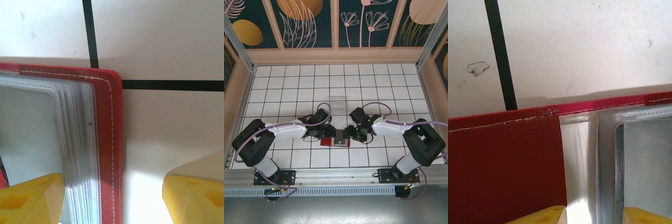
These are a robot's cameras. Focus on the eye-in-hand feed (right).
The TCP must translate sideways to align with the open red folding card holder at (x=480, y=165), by 34 mm to the left.
